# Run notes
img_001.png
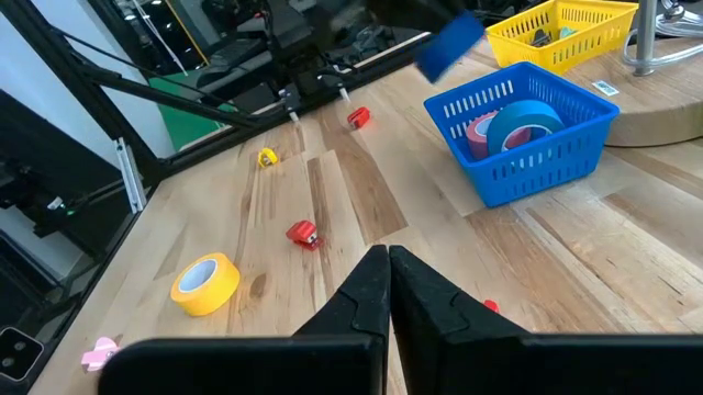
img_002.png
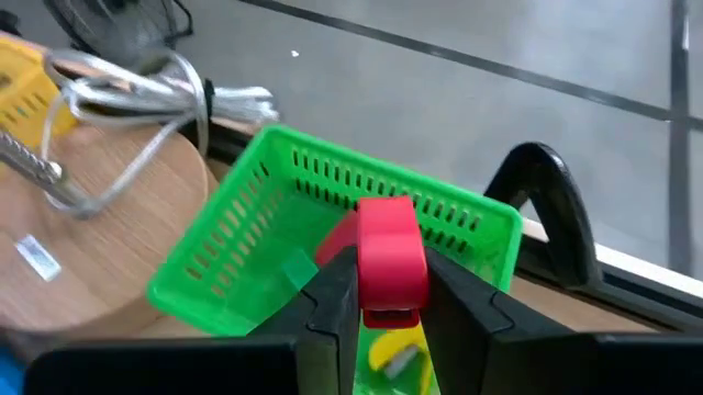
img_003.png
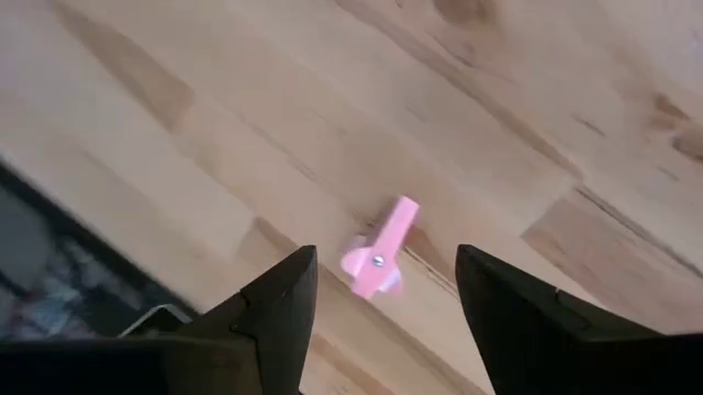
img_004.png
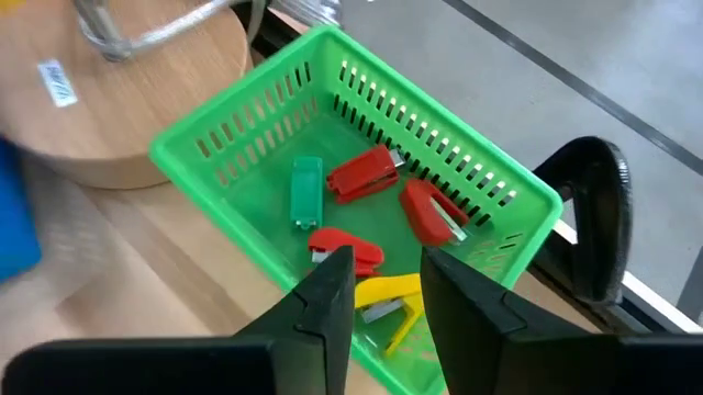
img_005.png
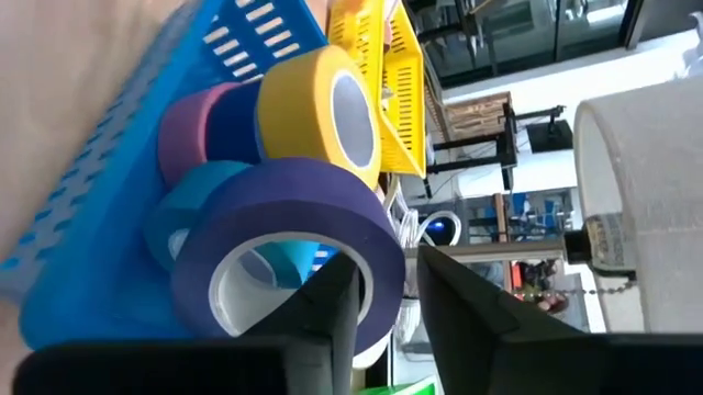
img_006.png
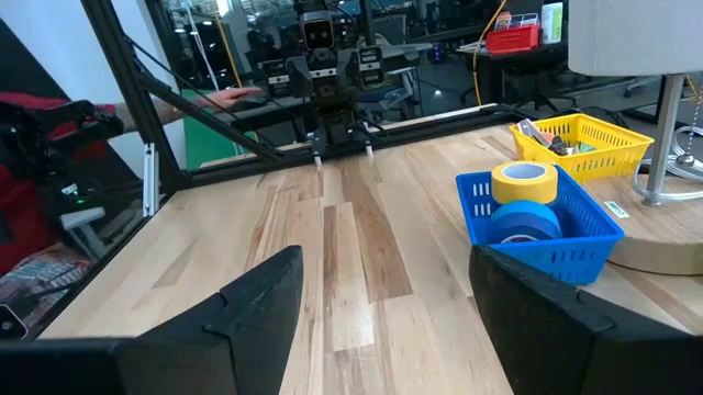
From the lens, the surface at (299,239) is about 0.466 m away.
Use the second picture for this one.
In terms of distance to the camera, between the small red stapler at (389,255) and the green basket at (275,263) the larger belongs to the green basket.
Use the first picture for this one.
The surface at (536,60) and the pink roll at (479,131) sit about 0.130 m from each other.
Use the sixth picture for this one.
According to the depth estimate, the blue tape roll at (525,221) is 0.306 m from the camera.
